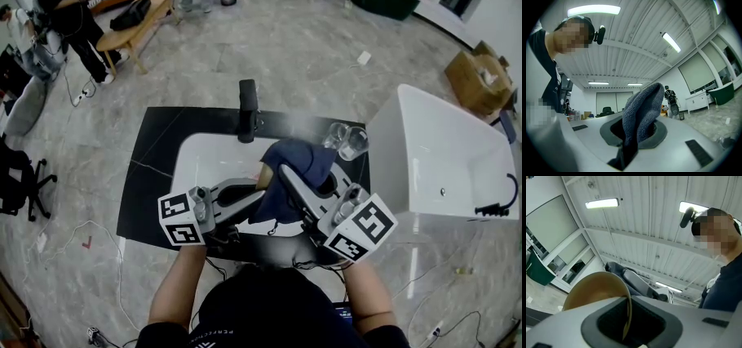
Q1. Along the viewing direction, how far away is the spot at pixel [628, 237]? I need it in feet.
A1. 8.1

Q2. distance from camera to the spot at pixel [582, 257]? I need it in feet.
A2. 12.2

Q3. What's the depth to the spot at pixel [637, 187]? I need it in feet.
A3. 4.4

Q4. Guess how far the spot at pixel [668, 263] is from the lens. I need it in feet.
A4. 9.4

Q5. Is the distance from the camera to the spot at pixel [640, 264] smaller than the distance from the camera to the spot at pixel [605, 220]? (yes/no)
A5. No.

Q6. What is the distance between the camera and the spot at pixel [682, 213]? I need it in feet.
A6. 4.7

